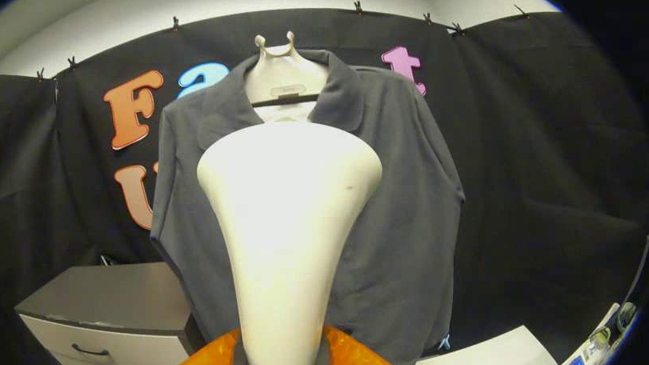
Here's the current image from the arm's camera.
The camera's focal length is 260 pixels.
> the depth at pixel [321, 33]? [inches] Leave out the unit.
36.3
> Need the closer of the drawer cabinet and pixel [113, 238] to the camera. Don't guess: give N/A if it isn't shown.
drawer cabinet
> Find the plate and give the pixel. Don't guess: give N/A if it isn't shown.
N/A
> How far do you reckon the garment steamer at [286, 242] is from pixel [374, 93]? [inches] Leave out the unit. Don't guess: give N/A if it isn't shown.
12.2
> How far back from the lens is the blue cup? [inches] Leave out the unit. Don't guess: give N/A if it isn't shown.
N/A
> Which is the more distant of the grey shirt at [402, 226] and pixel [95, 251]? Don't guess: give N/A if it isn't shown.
pixel [95, 251]
